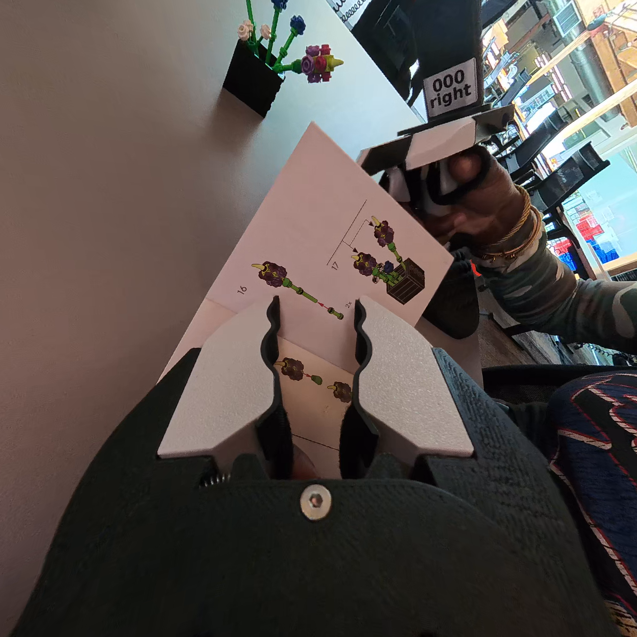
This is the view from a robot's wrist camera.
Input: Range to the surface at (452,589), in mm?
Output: approximately 40 mm
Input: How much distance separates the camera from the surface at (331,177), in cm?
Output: approximately 13.0 cm
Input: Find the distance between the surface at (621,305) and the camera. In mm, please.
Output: approximately 315 mm
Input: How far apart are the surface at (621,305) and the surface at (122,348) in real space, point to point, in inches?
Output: approximately 19.0 in
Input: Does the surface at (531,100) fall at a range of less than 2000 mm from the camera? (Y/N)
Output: N
